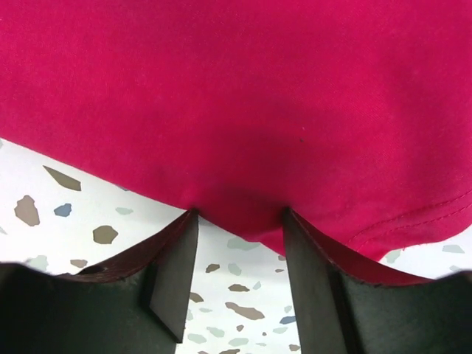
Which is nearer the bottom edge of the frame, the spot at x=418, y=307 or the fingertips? the spot at x=418, y=307
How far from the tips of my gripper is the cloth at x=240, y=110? 56 millimetres
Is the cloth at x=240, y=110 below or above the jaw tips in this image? above
